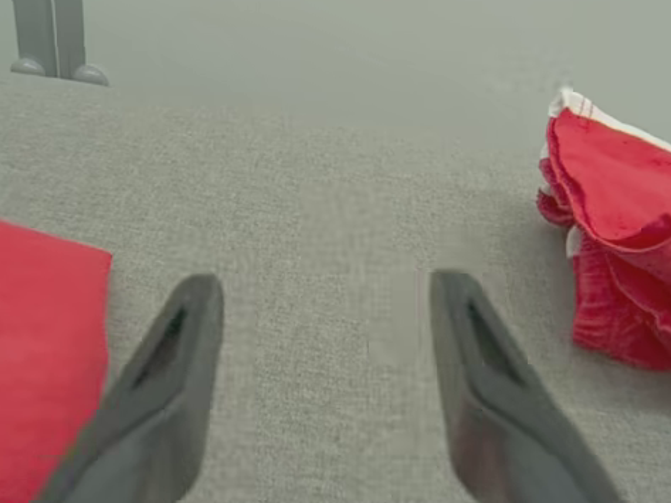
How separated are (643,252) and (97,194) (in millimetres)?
232

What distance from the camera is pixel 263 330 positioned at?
0.269 meters

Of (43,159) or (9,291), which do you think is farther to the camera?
(43,159)

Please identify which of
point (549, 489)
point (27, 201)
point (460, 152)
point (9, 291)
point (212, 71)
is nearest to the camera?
point (549, 489)

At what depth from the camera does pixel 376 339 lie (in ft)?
0.909

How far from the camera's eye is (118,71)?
0.776 meters

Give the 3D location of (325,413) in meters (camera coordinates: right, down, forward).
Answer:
(-0.003, 0.056, 0.243)

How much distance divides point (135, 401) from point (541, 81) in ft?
2.544

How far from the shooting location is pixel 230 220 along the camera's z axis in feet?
1.066

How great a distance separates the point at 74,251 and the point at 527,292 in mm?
195

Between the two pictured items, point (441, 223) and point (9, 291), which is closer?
point (9, 291)

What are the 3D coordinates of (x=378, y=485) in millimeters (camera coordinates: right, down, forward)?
(13, 75, 226)

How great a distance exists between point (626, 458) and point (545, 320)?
0.069 meters

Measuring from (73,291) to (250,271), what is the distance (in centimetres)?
7.8

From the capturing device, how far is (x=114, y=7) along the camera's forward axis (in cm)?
73.7

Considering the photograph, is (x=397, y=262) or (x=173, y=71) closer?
(x=397, y=262)

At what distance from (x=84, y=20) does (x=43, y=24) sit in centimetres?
4.7

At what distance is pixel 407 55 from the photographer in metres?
0.770

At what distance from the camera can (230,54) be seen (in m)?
0.766

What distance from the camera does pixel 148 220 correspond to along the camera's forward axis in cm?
31.3

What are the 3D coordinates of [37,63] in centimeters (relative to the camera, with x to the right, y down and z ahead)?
(-33.5, -21.2, 76.9)

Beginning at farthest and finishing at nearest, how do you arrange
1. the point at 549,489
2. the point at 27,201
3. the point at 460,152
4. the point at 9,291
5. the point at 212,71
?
the point at 212,71, the point at 460,152, the point at 27,201, the point at 9,291, the point at 549,489

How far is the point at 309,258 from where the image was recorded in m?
0.311
